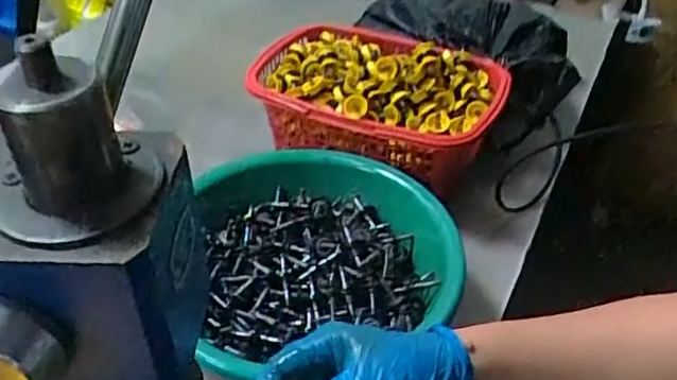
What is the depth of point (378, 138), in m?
0.70
